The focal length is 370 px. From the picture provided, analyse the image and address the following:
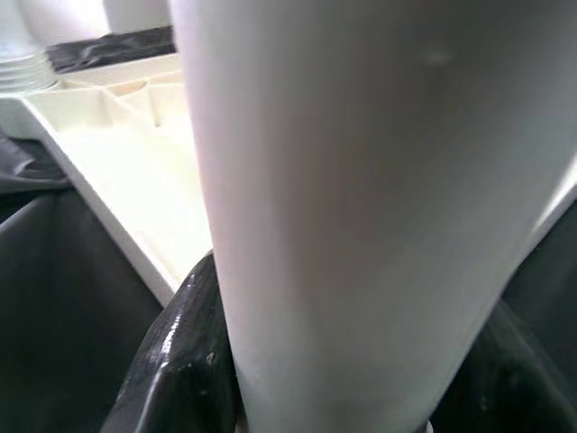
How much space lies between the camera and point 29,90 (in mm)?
224

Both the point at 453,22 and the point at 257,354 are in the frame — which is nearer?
the point at 453,22

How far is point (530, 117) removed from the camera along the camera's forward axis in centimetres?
4.2

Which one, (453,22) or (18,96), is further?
(18,96)

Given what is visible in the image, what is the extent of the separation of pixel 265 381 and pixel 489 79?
2.04 inches

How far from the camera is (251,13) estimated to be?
4.0cm

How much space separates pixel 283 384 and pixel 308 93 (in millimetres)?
43

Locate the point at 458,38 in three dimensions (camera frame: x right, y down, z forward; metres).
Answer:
(0.018, -0.018, 0.038)

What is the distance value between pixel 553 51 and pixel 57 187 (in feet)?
0.773

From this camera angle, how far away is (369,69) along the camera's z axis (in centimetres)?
4.0

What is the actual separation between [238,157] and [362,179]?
0.056 ft

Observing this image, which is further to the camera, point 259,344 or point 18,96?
point 18,96

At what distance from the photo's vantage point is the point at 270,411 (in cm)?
6.0

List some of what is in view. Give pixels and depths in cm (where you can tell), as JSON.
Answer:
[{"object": "leg", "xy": [361, 207], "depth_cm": 4.8}, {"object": "tabletop", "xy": [126, 171]}]

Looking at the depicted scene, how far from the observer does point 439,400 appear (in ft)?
0.200

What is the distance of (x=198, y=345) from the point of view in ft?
0.189

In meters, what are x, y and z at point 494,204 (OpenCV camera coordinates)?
(0.027, -0.001, 0.048)

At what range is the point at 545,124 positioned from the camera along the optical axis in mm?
43
